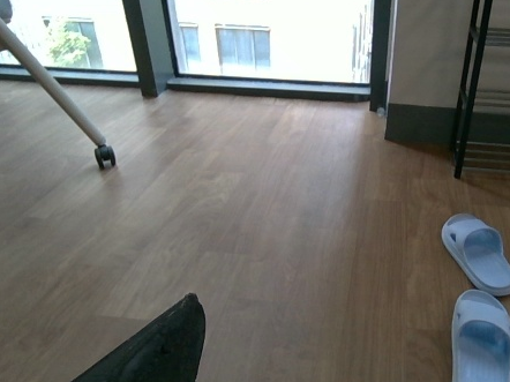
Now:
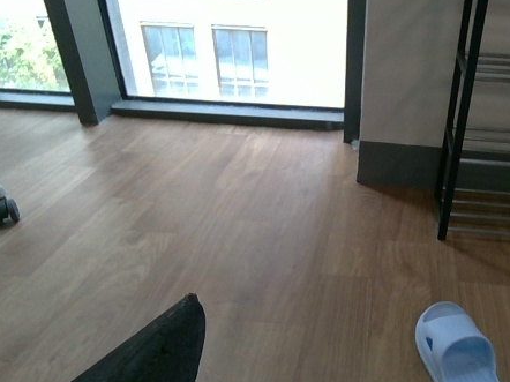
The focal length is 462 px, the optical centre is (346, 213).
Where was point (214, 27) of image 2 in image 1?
[217, 27]
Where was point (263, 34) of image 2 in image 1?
[266, 33]
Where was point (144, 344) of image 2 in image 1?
on the gripper
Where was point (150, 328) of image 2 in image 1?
on the gripper
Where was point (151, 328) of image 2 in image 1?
on the gripper
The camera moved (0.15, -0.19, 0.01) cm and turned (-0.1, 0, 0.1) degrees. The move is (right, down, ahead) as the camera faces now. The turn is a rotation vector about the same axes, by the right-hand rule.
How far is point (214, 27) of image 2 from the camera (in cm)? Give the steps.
Match in image 1: (217, 27)
Lens distortion: small
Without the rotation = (217, 27) rotated by (0.1, 0, -0.1) degrees = (217, 26)
Parallax in x = 217 − 214 = 3 px, too small to triangulate
Estimated depth ≈ 166.6 cm
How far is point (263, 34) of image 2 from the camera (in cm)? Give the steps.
Match in image 1: (266, 33)
Lens distortion: small
Without the rotation = (266, 33) rotated by (0.1, 0, -0.1) degrees = (266, 32)
Parallax in x = 266 − 263 = 3 px, too small to triangulate
Estimated depth ≈ 165.3 cm
